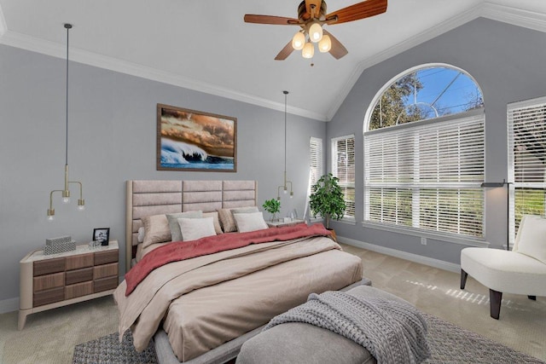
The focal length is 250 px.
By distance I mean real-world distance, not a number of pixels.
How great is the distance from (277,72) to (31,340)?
15.2 feet

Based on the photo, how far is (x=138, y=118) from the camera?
3574 millimetres

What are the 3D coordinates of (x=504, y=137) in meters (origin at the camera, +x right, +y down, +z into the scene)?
(3.15, -0.60, 3.38)

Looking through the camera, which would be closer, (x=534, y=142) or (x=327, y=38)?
(x=327, y=38)

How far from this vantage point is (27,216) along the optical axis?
285cm

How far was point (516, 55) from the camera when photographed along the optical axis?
3260 millimetres

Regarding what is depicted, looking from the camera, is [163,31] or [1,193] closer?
[1,193]

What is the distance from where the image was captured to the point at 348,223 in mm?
5508

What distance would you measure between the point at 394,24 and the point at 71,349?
18.3ft

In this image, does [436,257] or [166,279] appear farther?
[436,257]

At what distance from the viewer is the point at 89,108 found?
3.21 meters

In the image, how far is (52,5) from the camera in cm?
267

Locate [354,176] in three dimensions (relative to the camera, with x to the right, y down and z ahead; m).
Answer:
(1.78, -0.11, 5.43)

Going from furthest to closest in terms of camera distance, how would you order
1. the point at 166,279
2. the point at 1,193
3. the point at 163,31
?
the point at 163,31
the point at 1,193
the point at 166,279

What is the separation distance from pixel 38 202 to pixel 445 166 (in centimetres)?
568

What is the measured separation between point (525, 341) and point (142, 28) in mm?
5254

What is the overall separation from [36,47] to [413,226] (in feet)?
19.6

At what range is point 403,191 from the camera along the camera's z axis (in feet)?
15.1

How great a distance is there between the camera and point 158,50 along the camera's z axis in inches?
136

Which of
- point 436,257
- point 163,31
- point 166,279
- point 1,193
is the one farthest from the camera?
point 436,257

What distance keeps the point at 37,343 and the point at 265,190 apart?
3637mm

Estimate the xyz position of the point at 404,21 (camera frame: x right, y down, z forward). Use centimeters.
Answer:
(201, -245, 379)

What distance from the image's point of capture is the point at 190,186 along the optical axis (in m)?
3.94
